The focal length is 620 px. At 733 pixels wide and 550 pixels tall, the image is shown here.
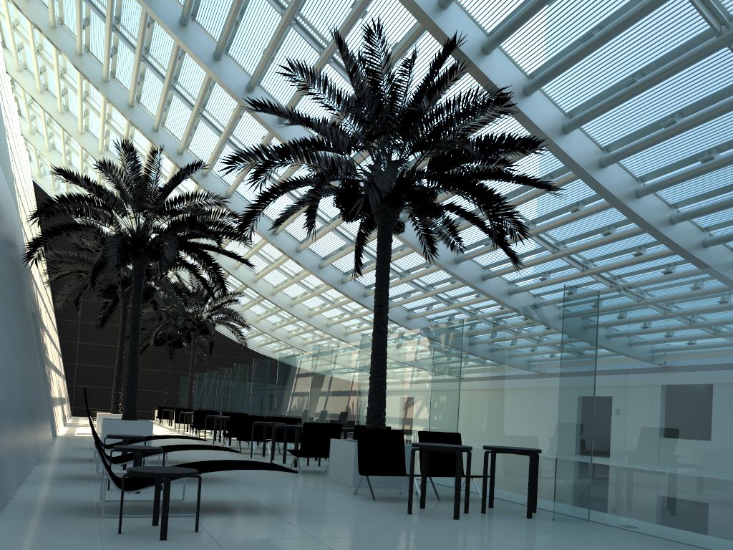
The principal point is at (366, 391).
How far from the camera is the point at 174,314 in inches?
1002

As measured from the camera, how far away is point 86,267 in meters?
17.8

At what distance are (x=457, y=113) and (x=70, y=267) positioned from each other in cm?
1299

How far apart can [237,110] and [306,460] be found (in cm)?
901

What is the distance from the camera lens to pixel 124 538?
4799mm

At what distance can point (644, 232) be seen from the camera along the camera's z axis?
12.3 metres

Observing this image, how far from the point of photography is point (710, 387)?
19.2 ft

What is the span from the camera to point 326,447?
10.7m

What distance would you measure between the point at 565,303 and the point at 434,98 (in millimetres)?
3188

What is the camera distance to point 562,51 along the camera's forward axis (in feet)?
32.0

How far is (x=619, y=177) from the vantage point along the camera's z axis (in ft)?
36.7

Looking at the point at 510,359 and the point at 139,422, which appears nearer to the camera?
the point at 510,359

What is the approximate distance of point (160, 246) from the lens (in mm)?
13471

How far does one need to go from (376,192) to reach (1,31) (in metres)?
22.2

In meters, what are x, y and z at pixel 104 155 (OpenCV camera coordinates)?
(-10.30, -9.26, 24.57)

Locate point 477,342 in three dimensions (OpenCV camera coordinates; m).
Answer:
(1.67, -0.73, 9.41)

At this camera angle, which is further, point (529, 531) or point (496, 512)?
point (496, 512)

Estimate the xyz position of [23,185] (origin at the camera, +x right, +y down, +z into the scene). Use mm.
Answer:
(-12262, -7374, 22342)

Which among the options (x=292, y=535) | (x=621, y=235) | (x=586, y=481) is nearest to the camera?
(x=292, y=535)

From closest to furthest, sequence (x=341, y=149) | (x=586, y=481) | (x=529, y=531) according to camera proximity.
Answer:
(x=529, y=531) < (x=586, y=481) < (x=341, y=149)

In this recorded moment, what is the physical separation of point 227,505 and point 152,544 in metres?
2.08

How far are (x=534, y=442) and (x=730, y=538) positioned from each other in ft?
9.17
